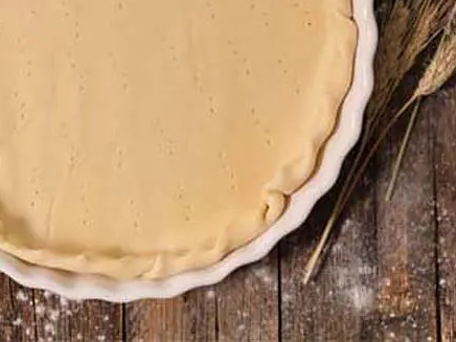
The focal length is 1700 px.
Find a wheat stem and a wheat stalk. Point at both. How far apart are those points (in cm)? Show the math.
Wheat stem: pixel (403, 146), depth ≈ 95.8 cm
Wheat stalk: pixel (432, 12), depth ≈ 94.3 cm
Offset across the image ≈ 7.7 cm
Depth offset = 95.8 − 94.3 = 1.5 cm
Total distance = √(offset across the image² + depth offset²) = √(7.7² + 1.5²) = 7.8 cm
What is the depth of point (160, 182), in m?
0.91
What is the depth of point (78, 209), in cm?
91.6
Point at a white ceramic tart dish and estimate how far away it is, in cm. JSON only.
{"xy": [117, 38], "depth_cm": 91.1}
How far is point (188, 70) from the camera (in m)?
0.91
